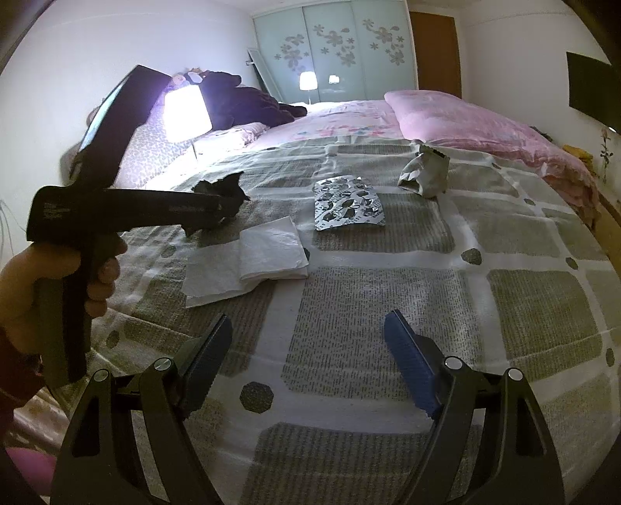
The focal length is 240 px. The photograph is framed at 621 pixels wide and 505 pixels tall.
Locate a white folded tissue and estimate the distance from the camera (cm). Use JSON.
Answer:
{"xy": [252, 264], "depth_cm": 15.2}

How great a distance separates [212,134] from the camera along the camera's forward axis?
117.4 centimetres

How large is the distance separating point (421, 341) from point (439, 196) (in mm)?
169

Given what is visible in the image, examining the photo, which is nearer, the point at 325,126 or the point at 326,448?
the point at 326,448

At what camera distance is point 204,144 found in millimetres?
1087

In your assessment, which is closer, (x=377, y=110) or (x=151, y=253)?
(x=151, y=253)

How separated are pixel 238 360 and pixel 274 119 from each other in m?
1.50

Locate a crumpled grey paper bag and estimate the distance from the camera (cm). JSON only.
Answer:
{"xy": [425, 171], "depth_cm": 17.1}

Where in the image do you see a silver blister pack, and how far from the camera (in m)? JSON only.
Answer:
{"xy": [347, 208], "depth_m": 0.188}

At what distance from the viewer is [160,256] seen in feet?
0.64

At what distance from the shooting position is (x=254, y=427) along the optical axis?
8.7cm

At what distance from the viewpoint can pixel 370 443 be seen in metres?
0.08

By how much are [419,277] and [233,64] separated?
10.210ft

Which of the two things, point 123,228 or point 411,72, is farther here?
point 411,72

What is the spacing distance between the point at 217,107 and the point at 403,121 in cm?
112.9

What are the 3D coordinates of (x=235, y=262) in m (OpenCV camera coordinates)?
(-0.053, 0.005, 0.169)

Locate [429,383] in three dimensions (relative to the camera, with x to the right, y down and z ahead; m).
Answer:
(0.041, 0.043, 0.065)

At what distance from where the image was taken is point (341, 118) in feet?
3.94

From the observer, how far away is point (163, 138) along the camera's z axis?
984 millimetres

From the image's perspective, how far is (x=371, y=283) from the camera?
0.14 metres
